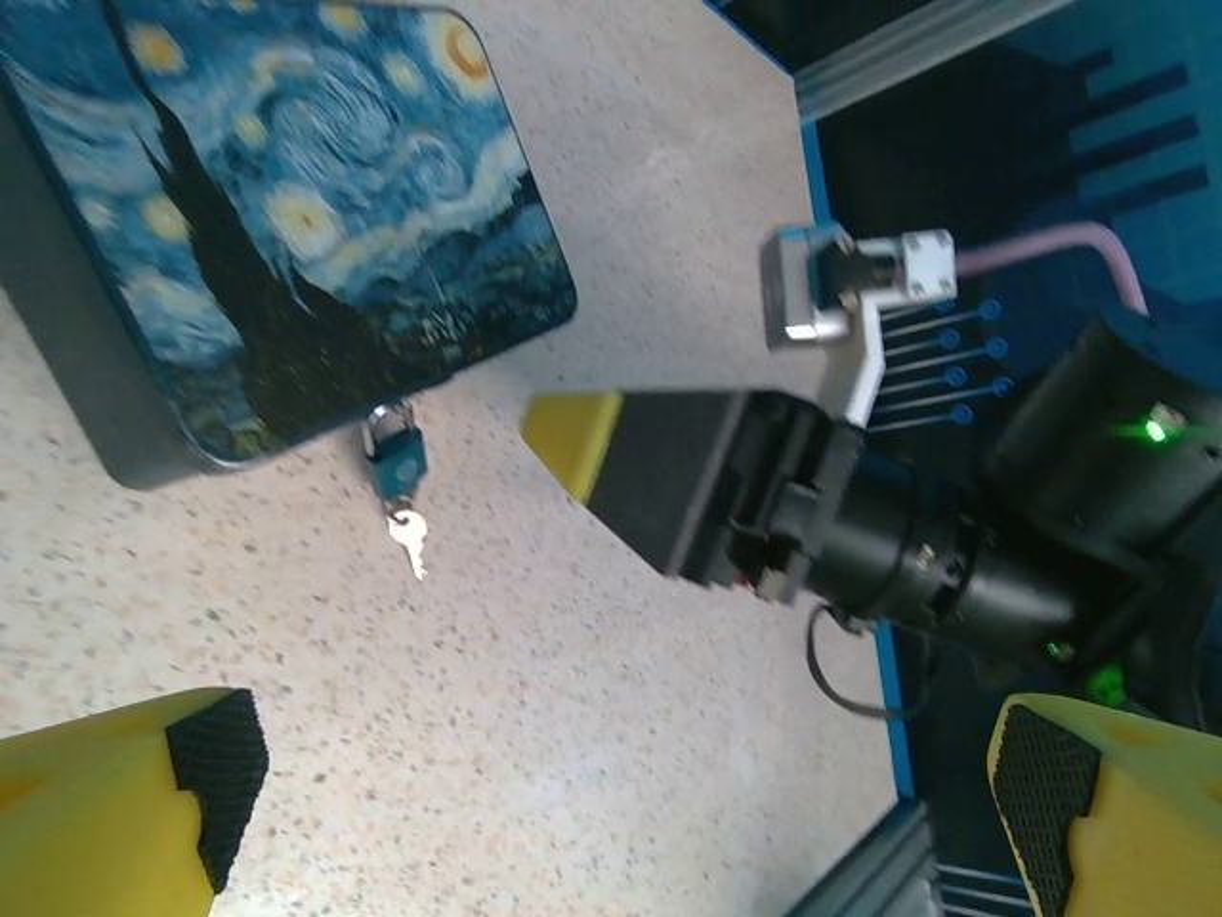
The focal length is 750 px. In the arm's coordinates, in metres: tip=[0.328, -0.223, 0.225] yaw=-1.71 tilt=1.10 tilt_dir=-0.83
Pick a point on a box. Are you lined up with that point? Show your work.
Box: at (289, 213)
Going straight down, the gripper lands at: (74, 690)
Offset right in the picture ≈ 0.009 m
Offset up in the picture ≈ 0.139 m
Picture right, in the arm's axes = (cos(yaw), sin(yaw)) = (cos(-1.71), sin(-1.71)) = (-0.139, -0.990)
Picture up, in the arm's axes = (-sin(yaw), cos(yaw)) = (0.990, -0.139)
Move = offset right * picture right + offset up * picture up = 0.009 * (-0.139, -0.990) + 0.139 * (0.990, -0.139) = (0.136, -0.028) m
Target = tip + move = (0.328, -0.223) + (0.136, -0.028) = (0.464, -0.251) m
Length of the move = sqrt(0.136^2 + (-0.028)^2) = 0.139 m
Lined up (within 0.02 m)? 0.139 >= 0.02, so no
